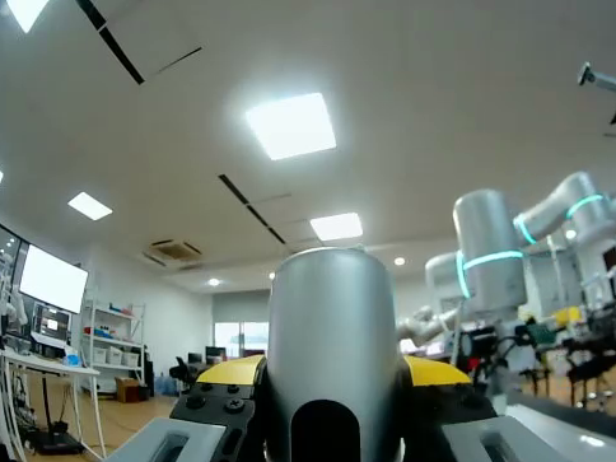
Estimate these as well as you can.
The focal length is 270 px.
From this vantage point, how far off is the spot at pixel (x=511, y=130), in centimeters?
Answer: approximately 187.8 cm
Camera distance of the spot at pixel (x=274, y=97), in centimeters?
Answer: approximately 179.2 cm
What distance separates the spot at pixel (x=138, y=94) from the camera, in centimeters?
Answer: approximately 156.3 cm
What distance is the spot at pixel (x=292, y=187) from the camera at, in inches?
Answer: approximately 110.7 in
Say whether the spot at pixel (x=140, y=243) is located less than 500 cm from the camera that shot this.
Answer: yes
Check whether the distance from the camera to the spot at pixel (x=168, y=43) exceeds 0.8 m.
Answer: yes
